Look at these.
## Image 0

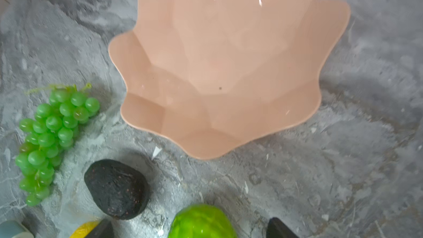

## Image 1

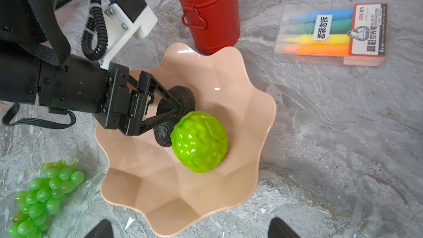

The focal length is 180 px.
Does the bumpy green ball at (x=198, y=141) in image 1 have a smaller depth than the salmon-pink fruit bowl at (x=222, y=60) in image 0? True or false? true
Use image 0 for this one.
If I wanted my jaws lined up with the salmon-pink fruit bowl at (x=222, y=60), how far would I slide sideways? right: 5.1 centimetres
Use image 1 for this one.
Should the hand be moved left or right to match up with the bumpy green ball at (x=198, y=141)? right
